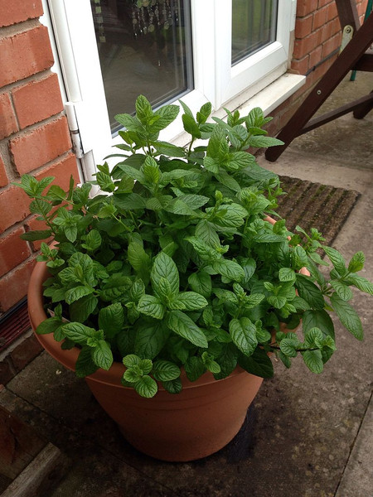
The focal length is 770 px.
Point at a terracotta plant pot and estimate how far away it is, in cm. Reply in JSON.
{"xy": [162, 412], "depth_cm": 114.8}
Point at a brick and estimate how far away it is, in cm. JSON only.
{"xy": [41, 145], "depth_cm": 137.7}
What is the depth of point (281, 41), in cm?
221.5
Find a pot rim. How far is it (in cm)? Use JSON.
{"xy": [75, 351], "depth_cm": 111.1}
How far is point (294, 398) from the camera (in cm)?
141.4
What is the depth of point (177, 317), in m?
1.019
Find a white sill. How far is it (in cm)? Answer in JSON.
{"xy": [258, 99], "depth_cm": 212.9}
